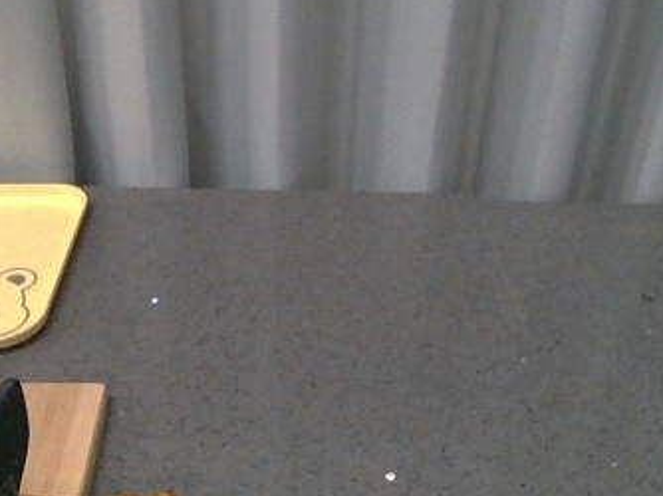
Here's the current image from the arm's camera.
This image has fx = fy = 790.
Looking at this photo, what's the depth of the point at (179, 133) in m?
I'd estimate 0.725 m.
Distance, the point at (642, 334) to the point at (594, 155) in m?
About 0.242 m, straight-line.
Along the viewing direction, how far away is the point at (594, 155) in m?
The point at (594, 155) sits about 0.767 m away.
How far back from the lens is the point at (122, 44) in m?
The camera is 0.665 m from the point at (122, 44).
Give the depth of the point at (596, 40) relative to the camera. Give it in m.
Roughly 0.689 m from the viewpoint.
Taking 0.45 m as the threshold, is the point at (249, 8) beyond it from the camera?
Yep
